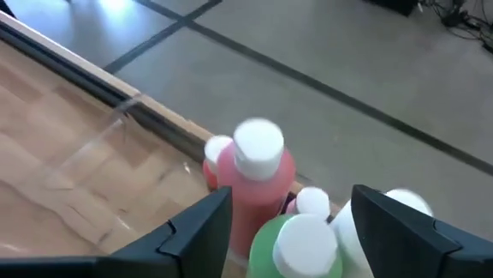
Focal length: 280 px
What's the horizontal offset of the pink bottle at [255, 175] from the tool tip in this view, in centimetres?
It comes to 2.0 centimetres to the left.

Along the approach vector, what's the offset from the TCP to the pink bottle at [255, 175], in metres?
0.045 metres more.

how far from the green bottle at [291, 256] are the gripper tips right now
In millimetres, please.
I'd put it at 28 millimetres.

